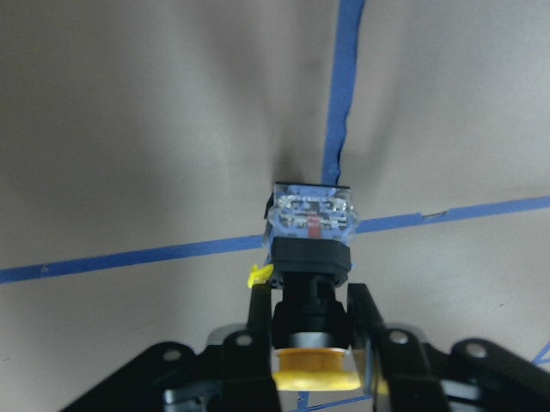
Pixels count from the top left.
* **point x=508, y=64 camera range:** 16.9 cm
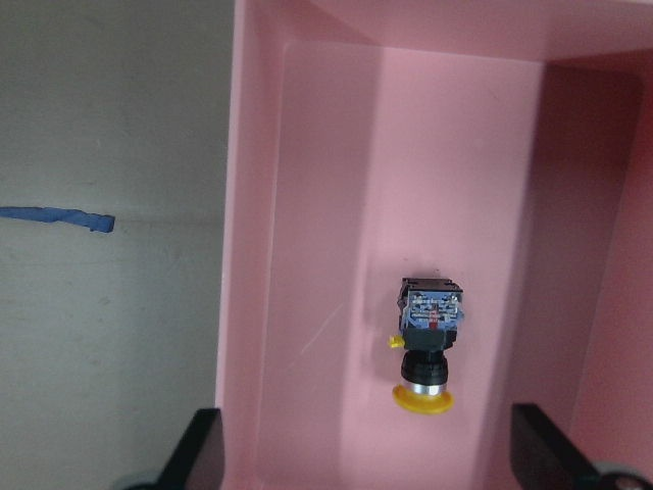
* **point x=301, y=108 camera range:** 28.5 cm
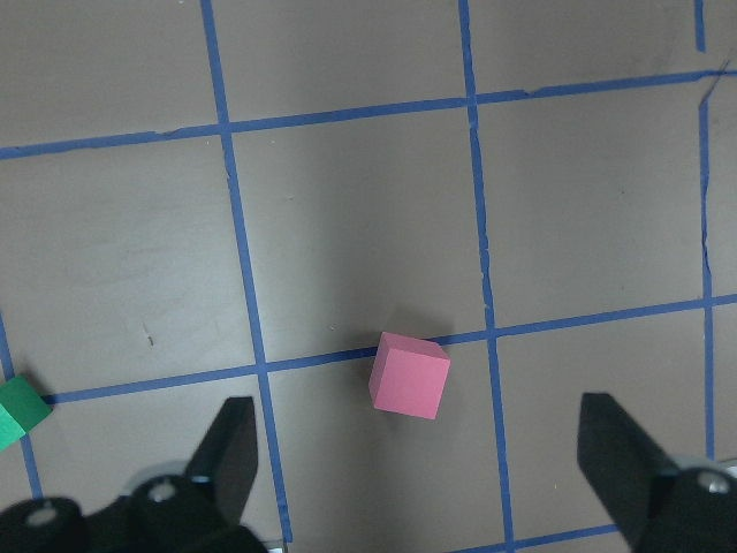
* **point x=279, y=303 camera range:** 52.9 cm
